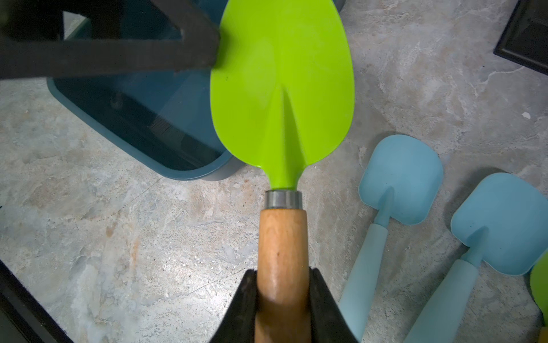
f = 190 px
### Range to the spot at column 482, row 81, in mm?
237

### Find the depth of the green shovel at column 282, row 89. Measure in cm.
9.4

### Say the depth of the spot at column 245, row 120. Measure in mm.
98

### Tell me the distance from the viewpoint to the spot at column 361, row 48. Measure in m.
0.263

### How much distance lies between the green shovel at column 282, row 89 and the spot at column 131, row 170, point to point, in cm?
24.7

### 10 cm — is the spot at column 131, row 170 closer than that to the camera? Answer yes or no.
No

